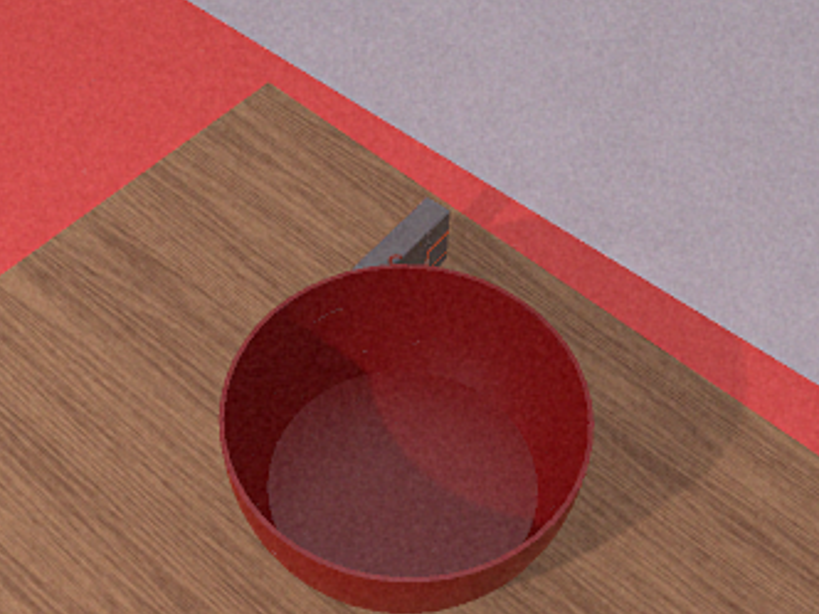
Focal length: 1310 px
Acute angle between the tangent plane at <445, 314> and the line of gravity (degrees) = 10
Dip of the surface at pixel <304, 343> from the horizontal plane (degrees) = 77
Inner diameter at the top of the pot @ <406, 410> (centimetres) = 15
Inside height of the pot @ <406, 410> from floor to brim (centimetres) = 6
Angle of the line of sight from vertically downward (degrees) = 37
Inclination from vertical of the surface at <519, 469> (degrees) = 89
